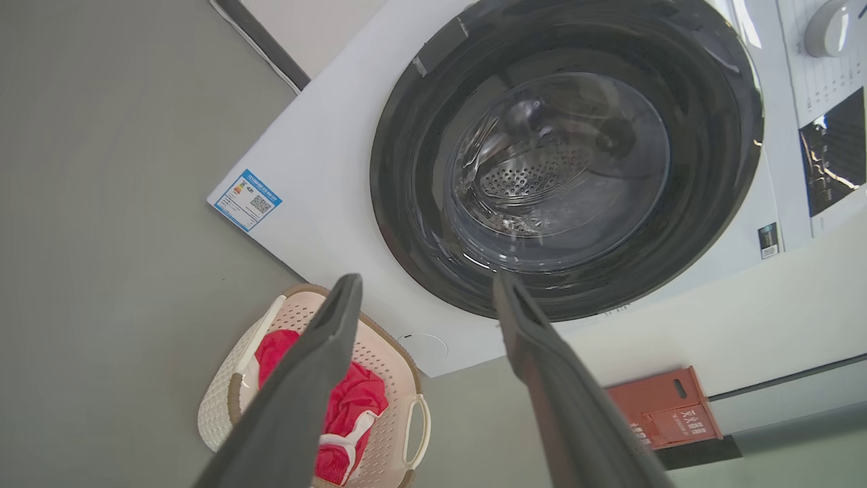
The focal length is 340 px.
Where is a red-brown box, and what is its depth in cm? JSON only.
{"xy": [668, 407], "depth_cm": 189.3}
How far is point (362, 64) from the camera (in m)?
0.427
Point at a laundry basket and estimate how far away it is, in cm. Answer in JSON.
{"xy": [386, 353], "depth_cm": 57.9}
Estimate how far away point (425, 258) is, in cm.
56.5
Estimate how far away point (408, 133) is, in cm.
44.8
